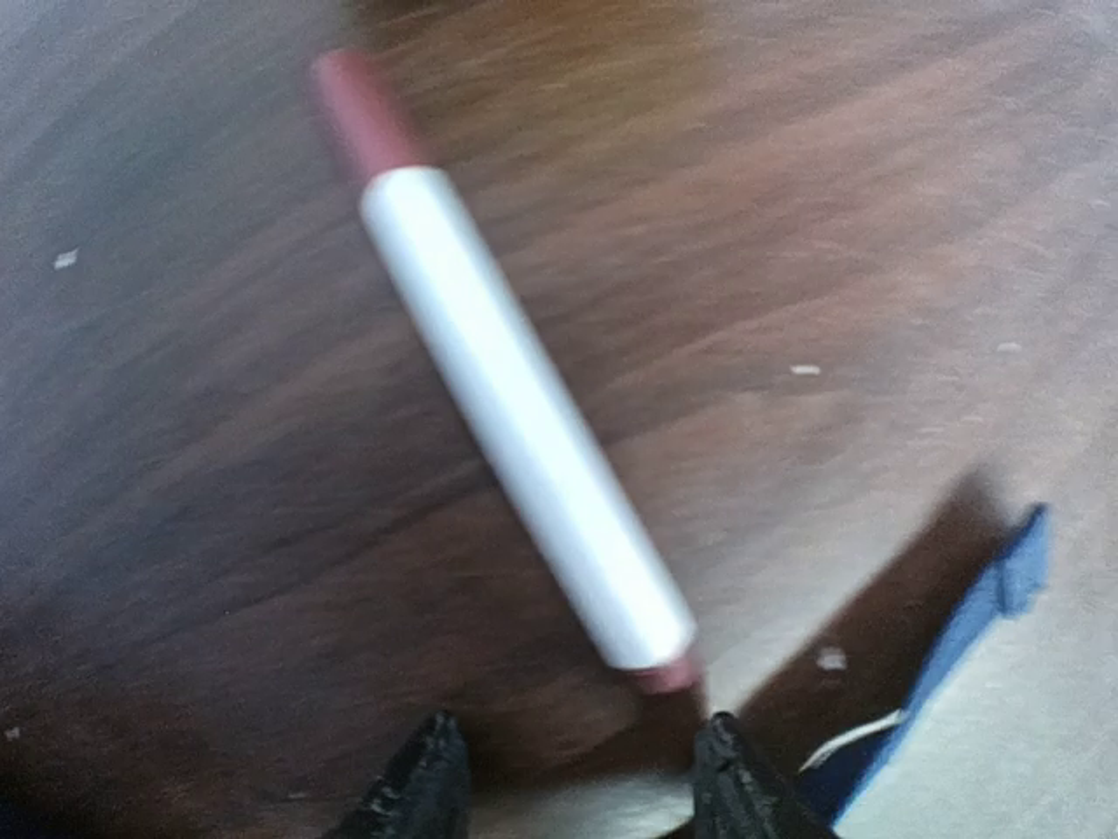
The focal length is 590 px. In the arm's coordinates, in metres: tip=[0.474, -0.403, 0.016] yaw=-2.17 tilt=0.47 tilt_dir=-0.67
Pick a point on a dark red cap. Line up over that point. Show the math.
Dark red cap: pixel (374, 131)
Spot straight below the gripper: (579, 734)
Offset right in the image ≈ -0.038 m
Offset up in the image ≈ 0.109 m
Image right, in the arm's axes = (cos(yaw), sin(yaw)) = (cos(-2.17), sin(-2.17)) = (-0.564, -0.826)
Image up, in the arm's axes = (-sin(yaw), cos(yaw)) = (0.826, -0.564)
Move = offset right × image right + offset up × image up = -0.038 × (-0.564, -0.826) + 0.109 × (0.826, -0.564) = (0.111, -0.030) m
New position = tip + move = (0.474, -0.403) + (0.111, -0.030) = (0.585, -0.433) m
Length of the move = √(0.111² + (-0.030)²) = 0.115 m
Lined up before moving (within 0.02 m)? 0.115 ≥ 0.02, so no
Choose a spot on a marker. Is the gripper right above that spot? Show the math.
Marker: pixel (552, 471)
Spot straight below the gripper: (579, 734)
Offset right in the image ≈ -0.005 m
Offset up in the image ≈ 0.048 m
Image right, in the arm's axes = (cos(yaw), sin(yaw)) = (cos(-2.17), sin(-2.17)) = (-0.564, -0.826)
Image up, in the arm's axes = (-sin(yaw), cos(yaw)) = (0.826, -0.564)
Move = offset right × image right + offset up × image up = -0.005 × (-0.564, -0.826) + 0.048 × (0.826, -0.564) = (0.042, -0.023) m
New position = tip + move = (0.474, -0.403) + (0.042, -0.023) = (0.516, -0.426) m
Length of the move = √(0.042² + (-0.023)²) = 0.048 m
Lined up (within 0.02 m)? 0.048 ≥ 0.02, so no
